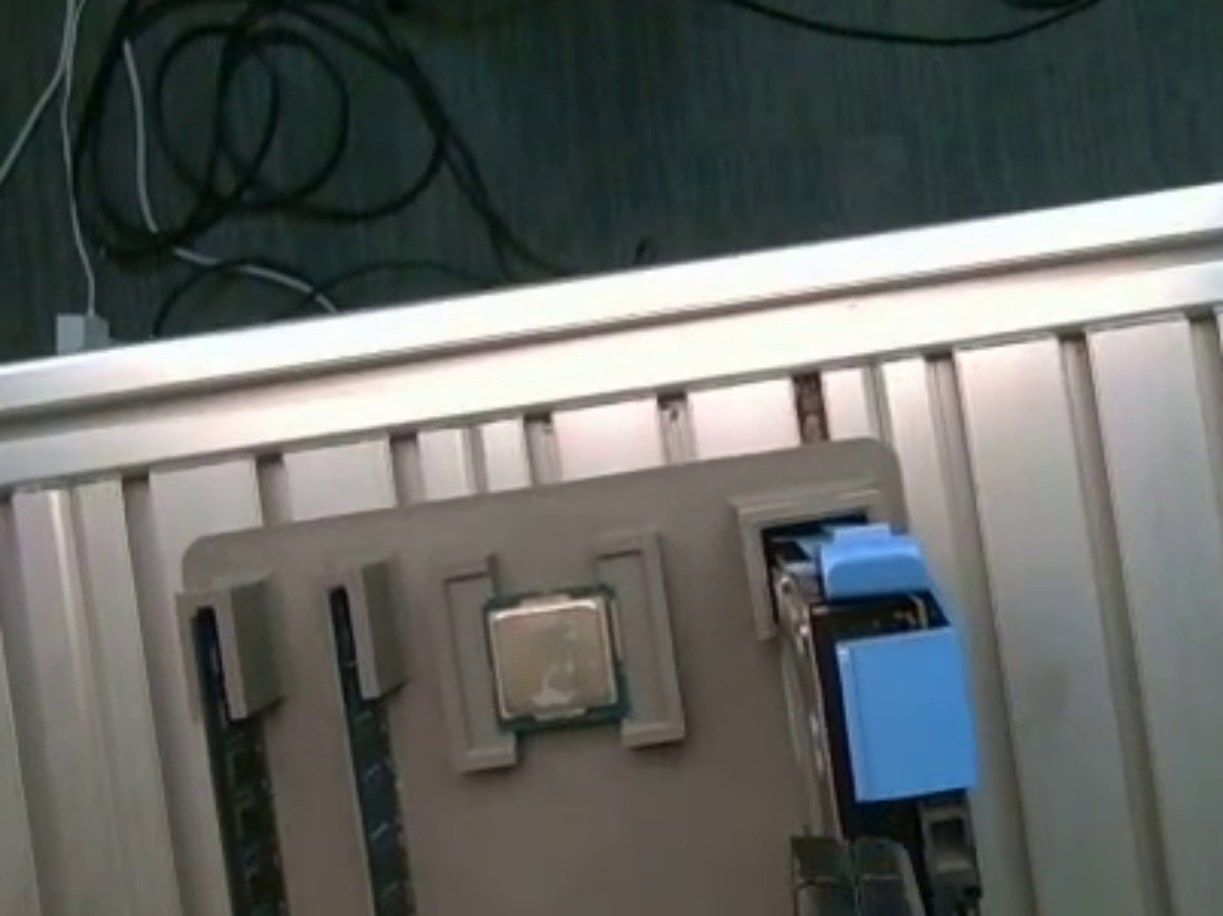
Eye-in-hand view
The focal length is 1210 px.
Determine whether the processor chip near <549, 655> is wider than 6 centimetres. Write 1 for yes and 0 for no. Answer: 0
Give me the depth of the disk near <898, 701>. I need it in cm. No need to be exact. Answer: ~19 centimetres
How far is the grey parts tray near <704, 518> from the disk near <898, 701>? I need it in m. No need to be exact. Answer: ~0.16 metres
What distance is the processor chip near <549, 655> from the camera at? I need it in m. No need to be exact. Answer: ~0.33 metres
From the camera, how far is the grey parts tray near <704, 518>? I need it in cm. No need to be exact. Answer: ~35 centimetres
